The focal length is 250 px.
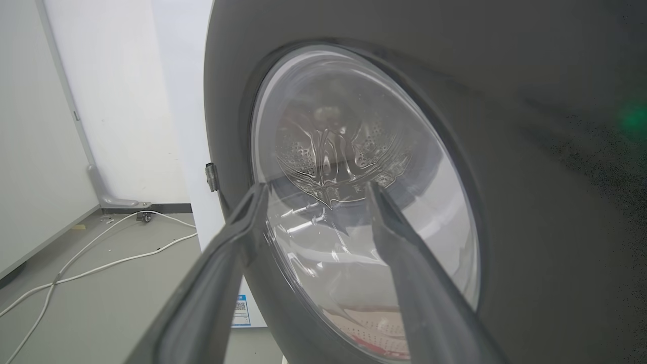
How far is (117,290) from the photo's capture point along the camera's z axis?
0.746m

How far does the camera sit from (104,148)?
1.015 m

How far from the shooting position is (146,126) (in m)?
0.989

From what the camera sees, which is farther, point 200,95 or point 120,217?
point 120,217

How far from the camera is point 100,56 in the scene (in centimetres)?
87.3

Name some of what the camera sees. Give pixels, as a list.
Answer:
- door (530, 202)

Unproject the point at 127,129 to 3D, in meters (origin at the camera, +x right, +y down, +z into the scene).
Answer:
(-0.779, -0.185, 0.989)

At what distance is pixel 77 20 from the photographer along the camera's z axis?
2.682ft

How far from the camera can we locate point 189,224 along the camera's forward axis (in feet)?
3.488

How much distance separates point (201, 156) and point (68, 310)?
28.20 inches

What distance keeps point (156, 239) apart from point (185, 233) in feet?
0.348

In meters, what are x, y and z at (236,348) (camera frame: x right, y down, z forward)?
(-0.202, 0.415, 0.590)

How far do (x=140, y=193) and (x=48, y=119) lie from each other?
0.419m

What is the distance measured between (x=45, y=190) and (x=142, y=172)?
31.2 centimetres

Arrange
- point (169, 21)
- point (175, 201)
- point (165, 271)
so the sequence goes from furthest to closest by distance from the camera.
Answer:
1. point (175, 201)
2. point (165, 271)
3. point (169, 21)

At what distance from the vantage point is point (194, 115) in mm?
390

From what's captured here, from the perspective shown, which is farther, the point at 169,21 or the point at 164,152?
the point at 164,152

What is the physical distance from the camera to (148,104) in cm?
95.4
